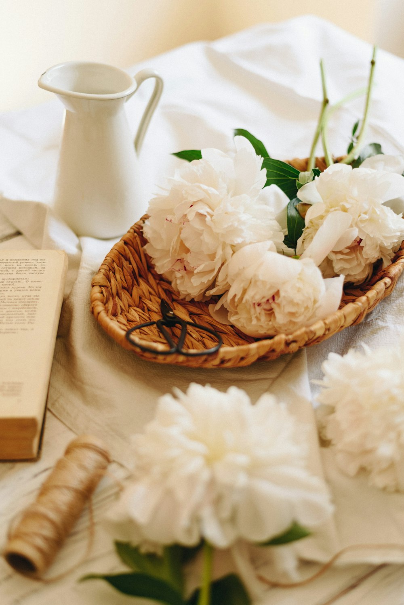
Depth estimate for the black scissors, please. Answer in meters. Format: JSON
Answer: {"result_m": 0.700}
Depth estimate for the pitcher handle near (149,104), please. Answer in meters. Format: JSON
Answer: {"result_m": 0.921}
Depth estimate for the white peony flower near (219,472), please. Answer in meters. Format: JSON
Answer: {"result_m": 0.565}
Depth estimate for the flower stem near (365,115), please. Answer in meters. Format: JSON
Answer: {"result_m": 0.934}
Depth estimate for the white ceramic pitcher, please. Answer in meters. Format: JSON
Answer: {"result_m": 0.841}
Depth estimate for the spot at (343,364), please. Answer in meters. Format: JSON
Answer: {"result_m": 0.659}
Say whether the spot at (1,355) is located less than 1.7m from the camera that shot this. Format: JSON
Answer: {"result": true}
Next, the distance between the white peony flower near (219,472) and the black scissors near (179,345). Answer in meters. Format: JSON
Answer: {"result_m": 0.160}
